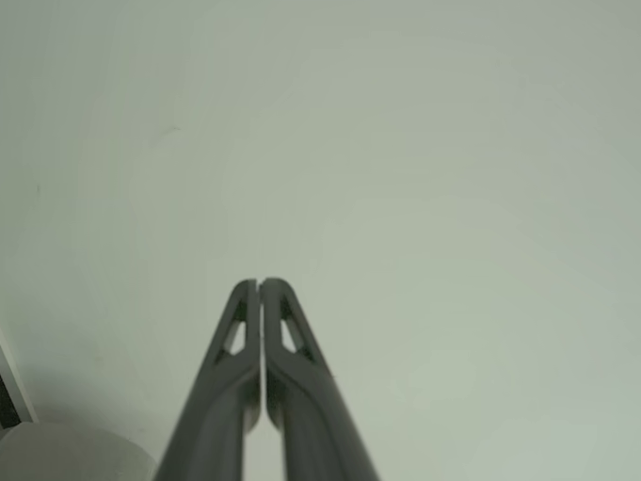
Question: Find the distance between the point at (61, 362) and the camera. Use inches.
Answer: Around 27.8 inches.

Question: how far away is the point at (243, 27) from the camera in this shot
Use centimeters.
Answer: Around 49.2 centimeters.

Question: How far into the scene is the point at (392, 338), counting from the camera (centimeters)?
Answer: Around 73.2 centimeters.

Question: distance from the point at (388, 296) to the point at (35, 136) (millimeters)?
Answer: Around 520 millimeters.

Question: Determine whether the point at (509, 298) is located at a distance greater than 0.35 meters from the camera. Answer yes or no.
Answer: Yes.

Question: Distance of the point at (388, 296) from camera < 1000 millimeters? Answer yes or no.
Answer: Yes.

